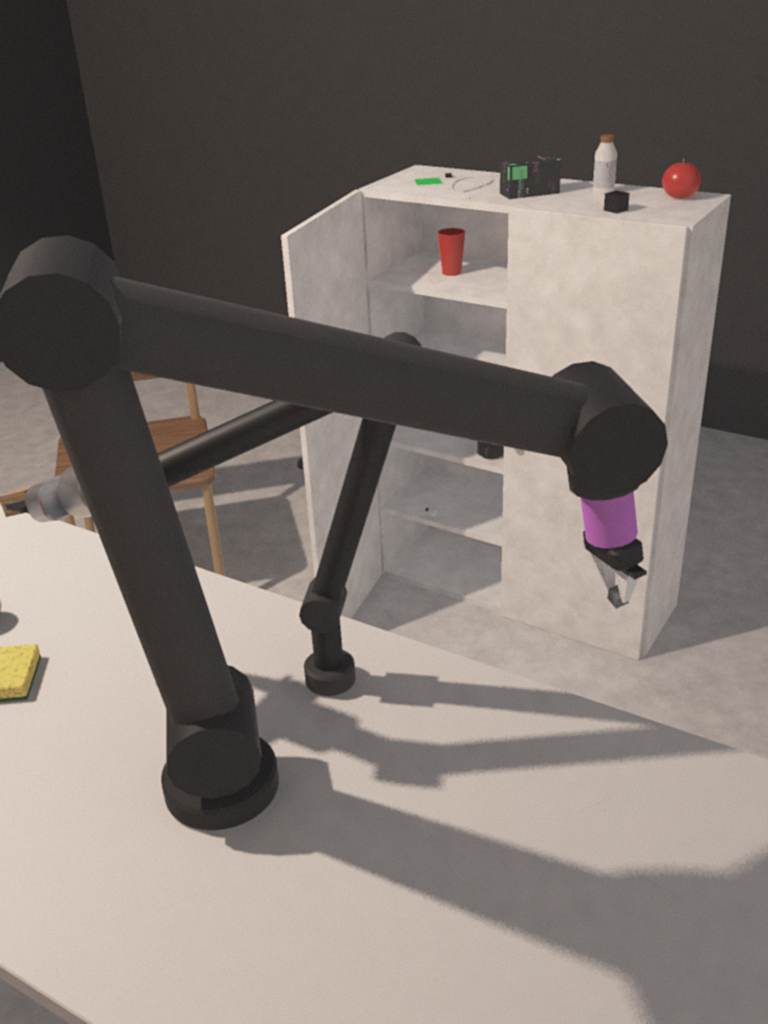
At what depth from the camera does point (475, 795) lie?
4.042 feet

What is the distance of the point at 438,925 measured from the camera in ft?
3.538

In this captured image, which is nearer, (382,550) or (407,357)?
(407,357)

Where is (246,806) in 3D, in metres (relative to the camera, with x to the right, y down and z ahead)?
(-0.163, 0.349, 1.195)

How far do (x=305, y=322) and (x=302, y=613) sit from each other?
0.473m

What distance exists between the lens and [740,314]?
3.616 meters

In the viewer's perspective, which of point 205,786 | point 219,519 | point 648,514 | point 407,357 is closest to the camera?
point 407,357

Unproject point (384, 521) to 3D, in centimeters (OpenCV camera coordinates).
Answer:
(0.2, 2.9, 304.6)

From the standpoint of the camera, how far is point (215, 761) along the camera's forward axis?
1159 millimetres

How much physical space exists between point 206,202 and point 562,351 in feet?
9.255

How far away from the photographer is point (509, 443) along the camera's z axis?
41.94 inches

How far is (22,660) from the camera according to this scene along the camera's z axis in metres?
1.454

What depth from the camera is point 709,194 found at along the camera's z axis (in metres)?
2.344

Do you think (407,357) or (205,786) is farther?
(205,786)

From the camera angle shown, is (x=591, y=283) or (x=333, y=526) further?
(x=591, y=283)

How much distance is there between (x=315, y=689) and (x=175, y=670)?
1.068ft

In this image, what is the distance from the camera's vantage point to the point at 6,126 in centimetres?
449.7

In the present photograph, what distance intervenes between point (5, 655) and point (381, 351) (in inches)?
31.93

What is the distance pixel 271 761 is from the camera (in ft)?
4.094

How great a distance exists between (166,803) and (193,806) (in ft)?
0.169

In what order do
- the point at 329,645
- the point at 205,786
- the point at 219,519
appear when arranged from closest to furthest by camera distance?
the point at 205,786 < the point at 329,645 < the point at 219,519

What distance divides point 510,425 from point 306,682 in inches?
21.48

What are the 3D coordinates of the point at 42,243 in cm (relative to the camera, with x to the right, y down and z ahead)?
(-31.5, -24.8, 93.1)
